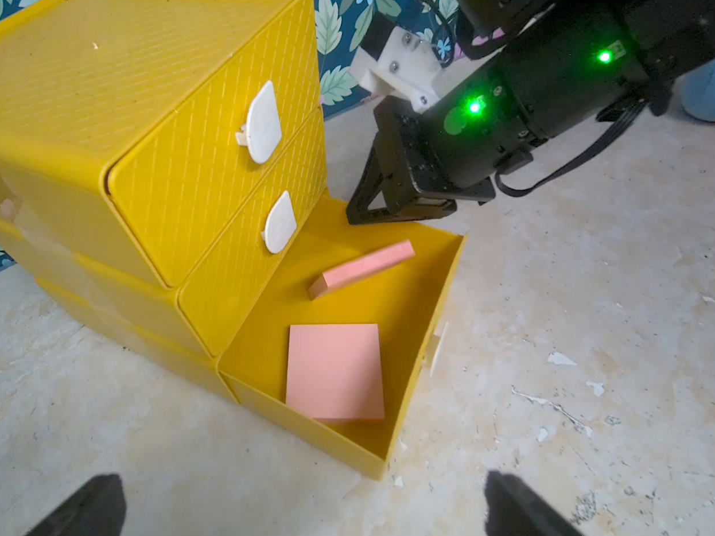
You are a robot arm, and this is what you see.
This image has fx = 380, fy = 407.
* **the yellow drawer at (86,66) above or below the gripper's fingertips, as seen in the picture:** above
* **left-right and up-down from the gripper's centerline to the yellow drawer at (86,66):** left: 12.1 cm, then up: 8.9 cm
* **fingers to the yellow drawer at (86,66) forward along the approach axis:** 17.2 cm
